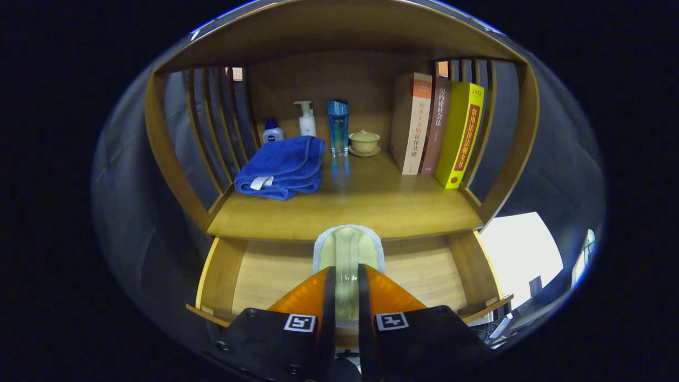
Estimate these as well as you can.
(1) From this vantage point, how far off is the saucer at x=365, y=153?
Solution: Approx. 47.2 cm.
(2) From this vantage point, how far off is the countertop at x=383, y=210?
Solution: Approx. 30.9 cm.
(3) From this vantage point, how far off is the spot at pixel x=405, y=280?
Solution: Approx. 30.2 cm.
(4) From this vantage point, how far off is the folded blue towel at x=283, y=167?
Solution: Approx. 34.1 cm.
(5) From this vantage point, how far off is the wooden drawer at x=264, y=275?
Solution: Approx. 32.0 cm.
